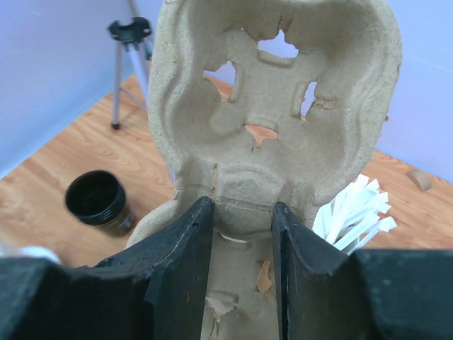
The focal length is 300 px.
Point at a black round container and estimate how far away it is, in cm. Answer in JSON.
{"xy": [95, 196], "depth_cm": 54.9}
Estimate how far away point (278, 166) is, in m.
0.154
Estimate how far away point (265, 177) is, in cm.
14.4
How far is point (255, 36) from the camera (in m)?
0.162
